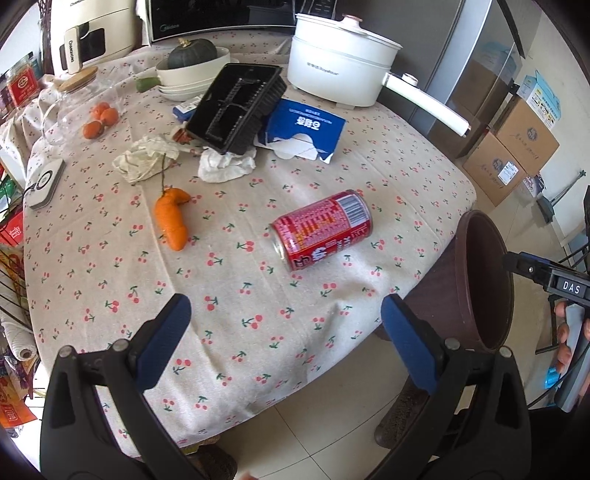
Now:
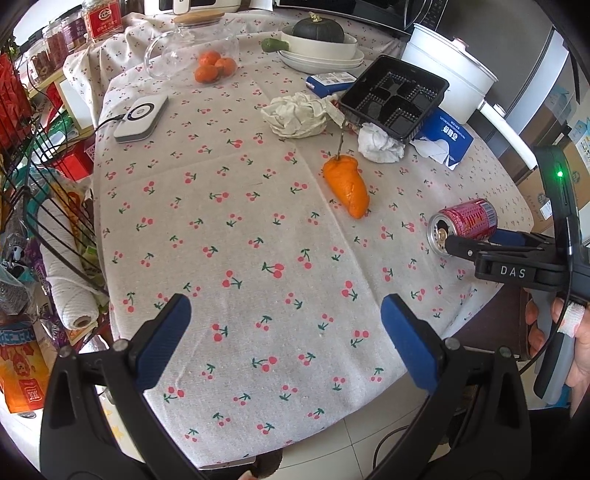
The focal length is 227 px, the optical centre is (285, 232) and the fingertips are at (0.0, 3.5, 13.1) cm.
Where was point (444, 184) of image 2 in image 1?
[309, 184]
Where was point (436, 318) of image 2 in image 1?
[272, 349]
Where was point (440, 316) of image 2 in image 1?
[277, 345]
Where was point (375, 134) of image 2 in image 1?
[212, 154]
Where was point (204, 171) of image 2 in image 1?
[77, 228]
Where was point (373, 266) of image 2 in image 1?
[193, 296]
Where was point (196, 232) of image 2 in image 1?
[70, 280]
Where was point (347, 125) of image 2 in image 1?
[191, 151]
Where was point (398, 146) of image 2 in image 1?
[242, 157]
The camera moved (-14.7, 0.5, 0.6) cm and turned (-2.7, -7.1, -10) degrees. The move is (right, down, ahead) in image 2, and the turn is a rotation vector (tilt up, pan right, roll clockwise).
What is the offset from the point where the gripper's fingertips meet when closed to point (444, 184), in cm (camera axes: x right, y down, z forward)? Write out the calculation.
Match in image 1: (309, 184)
Lens distortion: too large to triangulate
Depth ≈ 25.0 cm
Right of the camera ≈ 21.8 cm
Down from the camera ≈ -6.6 cm
From the fingertips = (right, down, depth) - fingertips = (21.8, -6.6, 25.0) - (0.0, 3.5, 13.1) = (21.8, -10.1, 11.9) cm
Is that point where the fingertips would close? no
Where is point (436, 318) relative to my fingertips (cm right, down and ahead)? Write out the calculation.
Match in image 1: (272, 349)
Lens distortion: too large to triangulate
Depth ≈ 16.7 cm
Right of the camera ≈ 14.2 cm
Down from the camera ≈ 8.1 cm
From the fingertips = (right, down, depth) - fingertips = (14.2, 8.1, 16.7) - (0.0, 3.5, 13.1) = (14.2, 4.6, 3.6) cm
Is that point where the fingertips would close? no
